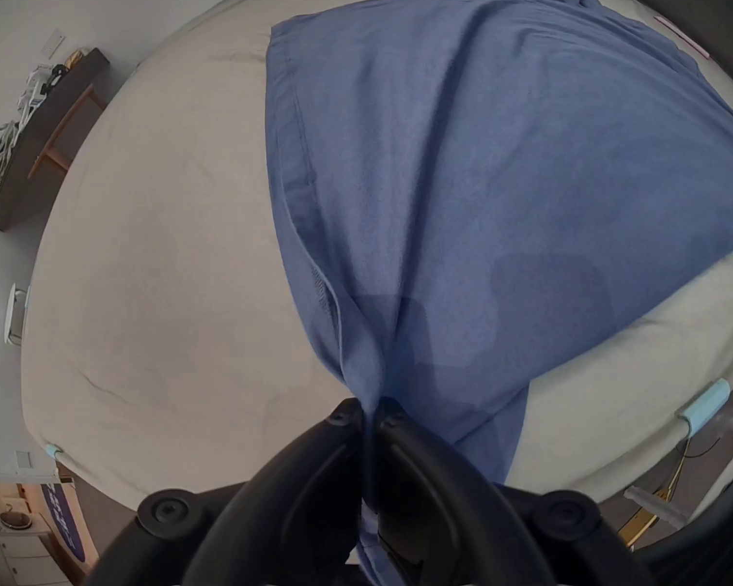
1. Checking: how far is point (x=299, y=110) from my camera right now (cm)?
18
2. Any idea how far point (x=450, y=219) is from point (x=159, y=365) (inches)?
8
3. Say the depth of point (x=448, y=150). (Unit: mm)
154
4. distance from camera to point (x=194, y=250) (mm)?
160
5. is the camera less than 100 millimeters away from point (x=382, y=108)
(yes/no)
no
